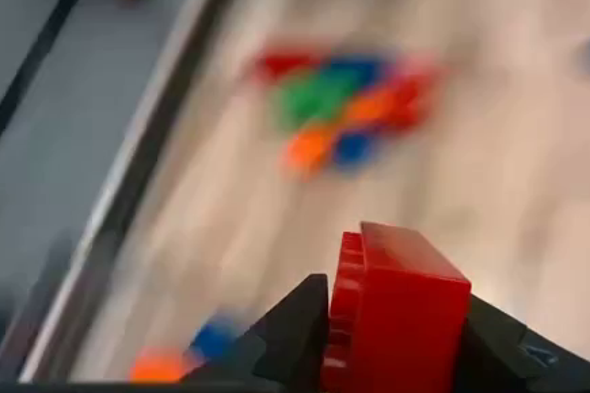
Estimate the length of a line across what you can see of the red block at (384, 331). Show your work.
Physical size ≈ 2.5 cm
Edge pixels: (329, 321), (458, 345)
Size in the image = √((458 − 329)² + (345 − 321)²) = 131 px
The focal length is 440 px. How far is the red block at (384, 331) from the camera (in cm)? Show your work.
Distance = focal length × physical size ÷ size in the image = 440 × 2.5 ÷ 131 = 8.4 cm
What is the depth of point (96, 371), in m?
0.37
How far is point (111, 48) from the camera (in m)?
1.47
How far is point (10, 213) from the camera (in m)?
1.34
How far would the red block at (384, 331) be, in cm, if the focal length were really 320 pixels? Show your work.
Distance = focal length × physical size ÷ size in the image = 320 × 2.5 ÷ 131 = 6.1 cm
